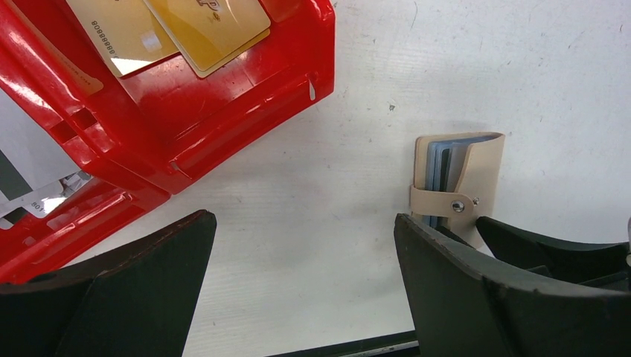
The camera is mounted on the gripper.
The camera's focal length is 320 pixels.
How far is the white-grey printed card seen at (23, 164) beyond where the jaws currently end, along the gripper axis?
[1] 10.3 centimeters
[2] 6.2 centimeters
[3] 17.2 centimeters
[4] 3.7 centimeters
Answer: 4
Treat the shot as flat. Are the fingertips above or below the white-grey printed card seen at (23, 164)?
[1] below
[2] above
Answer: 1
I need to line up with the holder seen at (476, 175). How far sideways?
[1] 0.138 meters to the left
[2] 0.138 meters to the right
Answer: 2
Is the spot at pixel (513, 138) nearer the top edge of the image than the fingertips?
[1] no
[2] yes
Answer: 2
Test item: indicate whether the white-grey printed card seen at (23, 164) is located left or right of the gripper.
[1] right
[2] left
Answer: 2
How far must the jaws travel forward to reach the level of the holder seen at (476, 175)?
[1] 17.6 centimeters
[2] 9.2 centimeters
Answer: 2
